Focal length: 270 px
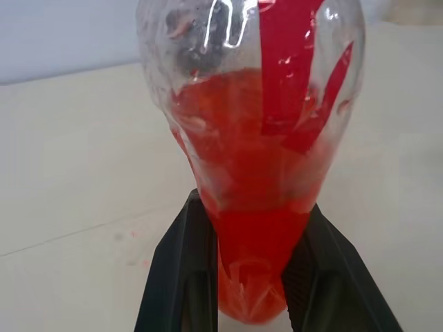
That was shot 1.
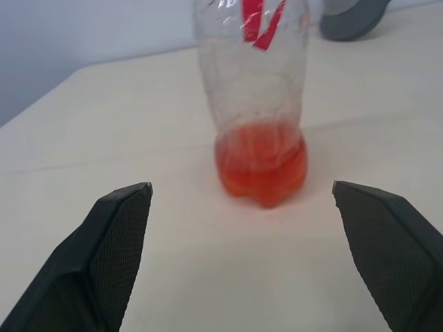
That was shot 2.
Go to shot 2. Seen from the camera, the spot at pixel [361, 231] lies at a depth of 0.08 m.
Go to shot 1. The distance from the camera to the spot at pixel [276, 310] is 0.08 m.
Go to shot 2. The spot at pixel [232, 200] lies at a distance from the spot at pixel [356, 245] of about 0.12 m.
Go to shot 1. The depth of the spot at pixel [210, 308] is 0.06 m.
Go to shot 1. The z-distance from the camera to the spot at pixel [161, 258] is 0.06 m.
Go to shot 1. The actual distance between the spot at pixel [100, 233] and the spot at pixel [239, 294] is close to 0.16 m.
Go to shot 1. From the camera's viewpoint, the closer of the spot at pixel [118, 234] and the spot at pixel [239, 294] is the spot at pixel [239, 294].
